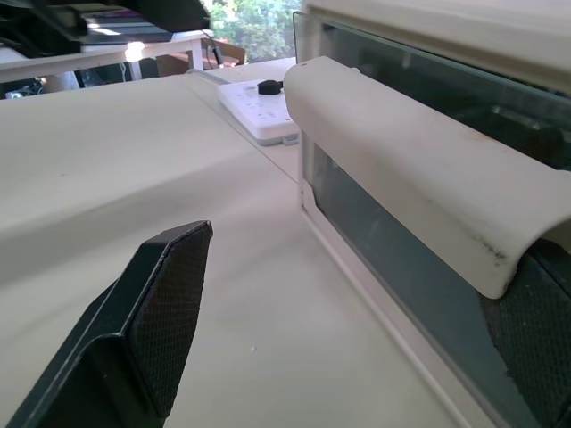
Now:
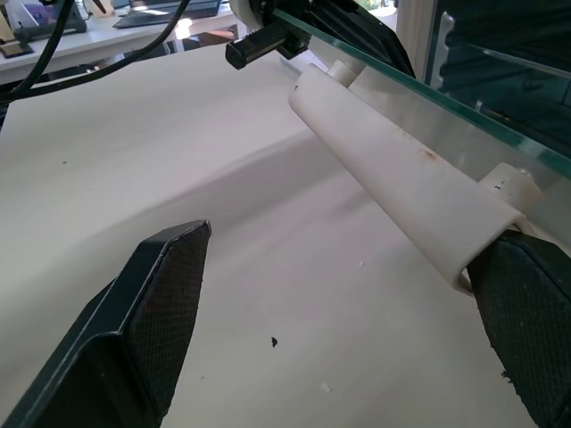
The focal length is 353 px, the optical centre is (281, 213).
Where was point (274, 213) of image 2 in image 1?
hidden
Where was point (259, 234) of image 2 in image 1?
hidden
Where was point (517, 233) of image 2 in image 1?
on the gripper
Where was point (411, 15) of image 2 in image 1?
hidden
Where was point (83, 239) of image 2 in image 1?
out of view
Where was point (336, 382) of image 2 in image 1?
out of view
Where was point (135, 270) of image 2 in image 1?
on the gripper
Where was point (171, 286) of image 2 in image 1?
on the gripper
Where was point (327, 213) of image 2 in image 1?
[234, 282]
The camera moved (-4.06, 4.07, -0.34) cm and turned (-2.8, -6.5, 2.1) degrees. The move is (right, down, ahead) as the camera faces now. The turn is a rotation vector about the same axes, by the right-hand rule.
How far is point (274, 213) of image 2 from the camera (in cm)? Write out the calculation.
Same point in image 1: hidden, so can't triangulate
Depth by eye ≈ 28.7 cm
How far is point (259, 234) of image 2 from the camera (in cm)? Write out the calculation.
Same point in image 1: hidden, so can't triangulate
Depth by eye ≈ 26.9 cm
